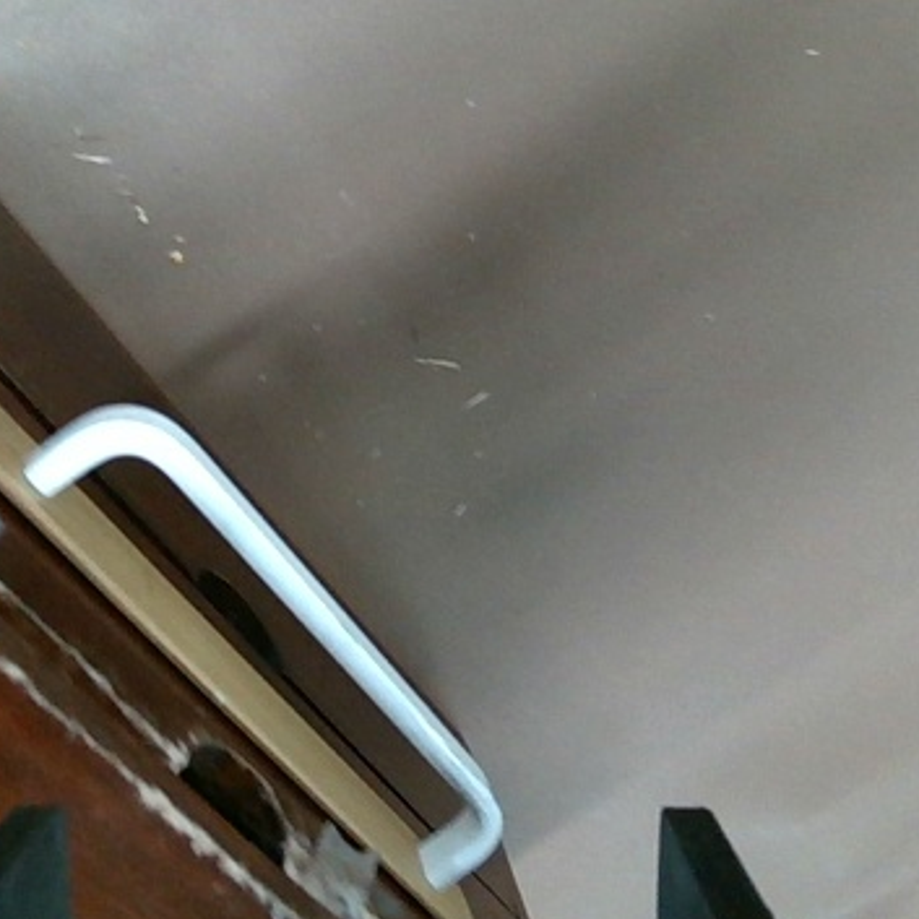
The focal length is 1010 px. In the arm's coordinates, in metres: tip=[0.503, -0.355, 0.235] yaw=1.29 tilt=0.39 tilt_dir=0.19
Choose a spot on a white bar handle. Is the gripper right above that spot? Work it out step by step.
White bar handle: at (295, 579)
Going straight down, the gripper lands at: (316, 584)
Offset right in the image: about -0.005 m
Offset up in the image: about 0.002 m
Image right, in the arm's axes = (cos(yaw), sin(yaw)) = (cos(1.29), sin(1.29)) = (0.277, 0.961)
Image up, in the arm's axes = (-sin(yaw), cos(yaw)) = (-0.961, 0.277)
Move = offset right * image right + offset up * image up = -0.005 * (0.277, 0.961) + 0.002 * (-0.961, 0.277) = (-0.003, -0.004) m
New position = tip + move = (0.503, -0.355) + (-0.003, -0.004) = (0.500, -0.359) m
Length of the move = sqrt((-0.003)^2 + (-0.004)^2) = 0.005 m
Lined up (within 0.02 m)? 0.005 < 0.02, so yes
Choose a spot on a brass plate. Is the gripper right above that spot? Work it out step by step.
Brass plate: at (147, 587)
Going straight down, the gripper lands at: (316, 584)
Offset right in the image: about -0.040 m
Offset up in the image: about 0.002 m
Image right, in the arm's axes = (cos(yaw), sin(yaw)) = (cos(1.29), sin(1.29)) = (0.277, 0.961)
Image up, in the arm's axes = (-sin(yaw), cos(yaw)) = (-0.961, 0.277)
Move = offset right * image right + offset up * image up = -0.040 * (0.277, 0.961) + 0.002 * (-0.961, 0.277) = (-0.013, -0.038) m
New position = tip + move = (0.503, -0.355) + (-0.013, -0.038) = (0.490, -0.393) m
Length of the move = sqrt((-0.013)^2 + (-0.038)^2) = 0.040 m
Lined up (within 0.02 m)? 0.040 >= 0.02, so no
